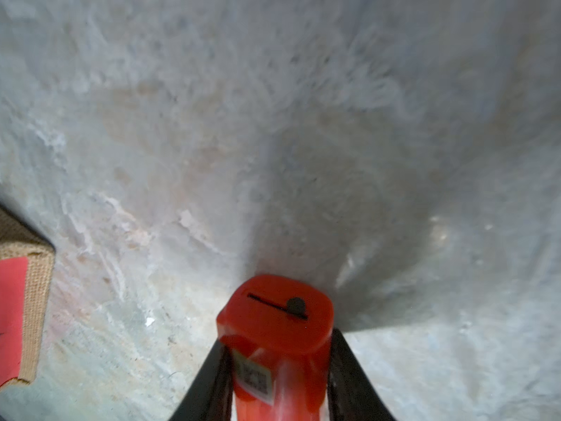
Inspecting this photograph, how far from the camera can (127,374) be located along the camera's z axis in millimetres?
176

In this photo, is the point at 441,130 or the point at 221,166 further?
the point at 221,166

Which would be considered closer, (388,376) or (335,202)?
(335,202)

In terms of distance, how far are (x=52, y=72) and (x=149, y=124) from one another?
4.2cm

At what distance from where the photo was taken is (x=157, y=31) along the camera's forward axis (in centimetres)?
7.0

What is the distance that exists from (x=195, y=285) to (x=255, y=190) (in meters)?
0.058

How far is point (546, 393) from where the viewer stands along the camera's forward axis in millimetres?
85

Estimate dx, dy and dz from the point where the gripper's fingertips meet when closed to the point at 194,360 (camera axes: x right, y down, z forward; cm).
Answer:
(-5.1, 3.4, 4.6)

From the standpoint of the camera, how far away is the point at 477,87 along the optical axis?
0.185 feet

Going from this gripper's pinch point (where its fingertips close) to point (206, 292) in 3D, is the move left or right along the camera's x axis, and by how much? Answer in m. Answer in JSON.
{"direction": "left", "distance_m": 0.034}

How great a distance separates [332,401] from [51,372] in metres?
0.290

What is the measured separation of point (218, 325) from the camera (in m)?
0.081

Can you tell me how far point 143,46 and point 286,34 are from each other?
1.83 inches

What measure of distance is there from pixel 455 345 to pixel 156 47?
0.138 m

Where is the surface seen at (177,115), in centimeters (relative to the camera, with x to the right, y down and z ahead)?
(-3.5, -3.0, 8.0)

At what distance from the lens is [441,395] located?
0.322 ft

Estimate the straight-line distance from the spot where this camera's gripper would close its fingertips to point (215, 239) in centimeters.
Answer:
4.6

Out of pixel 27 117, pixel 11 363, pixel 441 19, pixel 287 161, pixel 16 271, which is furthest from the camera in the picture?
pixel 11 363

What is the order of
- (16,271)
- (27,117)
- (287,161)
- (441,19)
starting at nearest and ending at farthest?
(441,19)
(287,161)
(27,117)
(16,271)

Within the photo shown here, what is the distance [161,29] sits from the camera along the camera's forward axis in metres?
0.070

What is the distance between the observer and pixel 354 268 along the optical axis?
0.085m

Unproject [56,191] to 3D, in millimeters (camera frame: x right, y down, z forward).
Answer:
(-108, -8, 112)

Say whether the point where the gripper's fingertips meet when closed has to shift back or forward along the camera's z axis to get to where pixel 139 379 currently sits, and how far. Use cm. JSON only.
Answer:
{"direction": "forward", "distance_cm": 7.9}

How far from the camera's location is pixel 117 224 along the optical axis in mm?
109

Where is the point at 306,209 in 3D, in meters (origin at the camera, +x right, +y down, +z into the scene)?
(0.009, 0.000, 0.081)

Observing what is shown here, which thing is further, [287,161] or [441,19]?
[287,161]

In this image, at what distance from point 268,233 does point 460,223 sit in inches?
2.37
